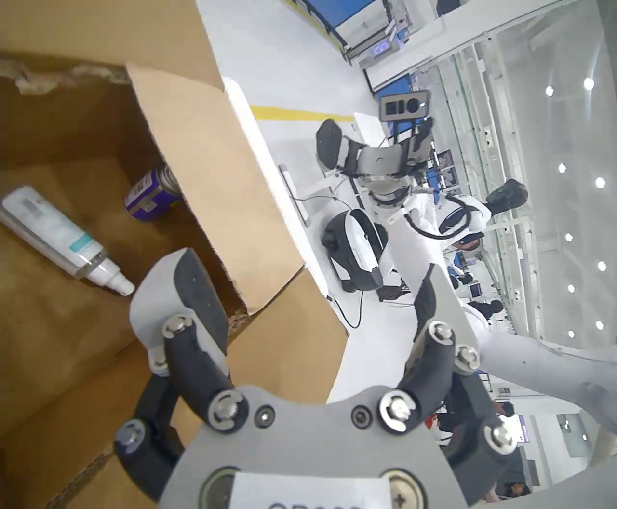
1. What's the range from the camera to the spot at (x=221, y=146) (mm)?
~229 mm
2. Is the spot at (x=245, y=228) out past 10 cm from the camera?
Yes
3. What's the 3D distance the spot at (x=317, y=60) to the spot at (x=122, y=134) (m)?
~3.611 m
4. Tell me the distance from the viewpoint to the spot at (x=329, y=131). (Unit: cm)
~27.7 cm
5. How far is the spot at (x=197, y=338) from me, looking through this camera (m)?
~0.078 m
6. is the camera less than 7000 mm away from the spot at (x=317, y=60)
Yes
